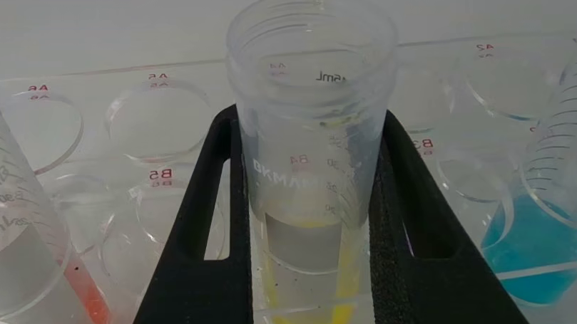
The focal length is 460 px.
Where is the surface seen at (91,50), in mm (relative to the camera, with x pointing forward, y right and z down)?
(266, -118, -67)

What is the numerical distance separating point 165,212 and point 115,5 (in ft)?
0.528

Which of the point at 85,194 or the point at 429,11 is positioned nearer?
the point at 85,194

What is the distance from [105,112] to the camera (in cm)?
23.9

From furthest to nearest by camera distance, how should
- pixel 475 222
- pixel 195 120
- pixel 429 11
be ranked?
1. pixel 429 11
2. pixel 195 120
3. pixel 475 222

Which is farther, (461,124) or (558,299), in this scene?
(461,124)

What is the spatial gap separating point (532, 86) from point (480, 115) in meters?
0.041

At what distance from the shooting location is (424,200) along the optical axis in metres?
0.093

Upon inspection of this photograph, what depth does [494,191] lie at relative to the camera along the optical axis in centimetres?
22.3

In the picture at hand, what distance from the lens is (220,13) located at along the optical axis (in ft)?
0.946

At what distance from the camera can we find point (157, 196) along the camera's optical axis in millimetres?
212

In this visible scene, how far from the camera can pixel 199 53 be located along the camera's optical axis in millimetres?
268

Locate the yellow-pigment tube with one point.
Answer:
[307,166]

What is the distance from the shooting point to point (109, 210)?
208 millimetres

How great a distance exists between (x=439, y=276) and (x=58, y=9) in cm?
29.6

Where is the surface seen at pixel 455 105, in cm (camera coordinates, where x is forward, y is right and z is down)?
(25.3, 9.0, -3.1)

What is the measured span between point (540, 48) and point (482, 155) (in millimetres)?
96

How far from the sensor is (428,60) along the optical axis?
0.272 m

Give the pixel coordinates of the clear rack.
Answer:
[153, 115]
